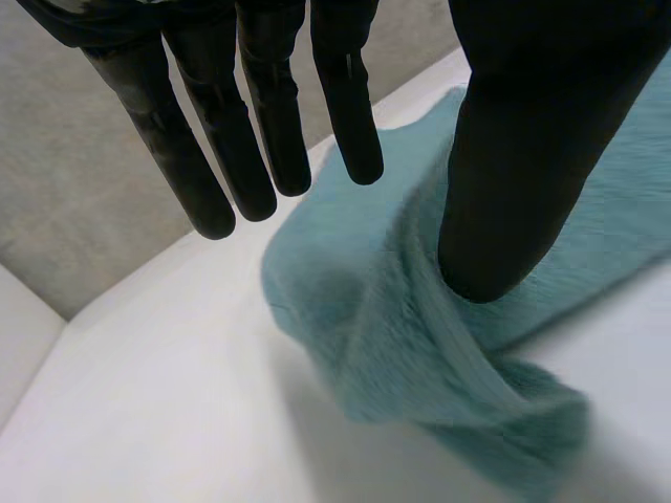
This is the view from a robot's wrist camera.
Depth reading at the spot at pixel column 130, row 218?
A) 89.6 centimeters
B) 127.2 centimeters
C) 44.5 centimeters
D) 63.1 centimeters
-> D) 63.1 centimeters
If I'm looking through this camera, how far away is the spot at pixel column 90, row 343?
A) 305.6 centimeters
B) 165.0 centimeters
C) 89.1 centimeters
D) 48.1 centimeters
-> D) 48.1 centimeters
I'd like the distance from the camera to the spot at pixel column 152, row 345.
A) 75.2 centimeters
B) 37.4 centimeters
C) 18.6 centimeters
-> B) 37.4 centimeters
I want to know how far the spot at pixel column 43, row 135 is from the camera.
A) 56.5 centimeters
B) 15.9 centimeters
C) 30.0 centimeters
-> A) 56.5 centimeters
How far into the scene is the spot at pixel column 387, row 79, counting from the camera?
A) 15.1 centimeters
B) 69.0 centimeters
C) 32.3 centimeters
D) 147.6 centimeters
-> B) 69.0 centimeters
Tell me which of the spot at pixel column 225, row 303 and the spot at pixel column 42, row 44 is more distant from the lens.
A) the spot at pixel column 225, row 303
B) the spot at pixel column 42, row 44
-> B) the spot at pixel column 42, row 44
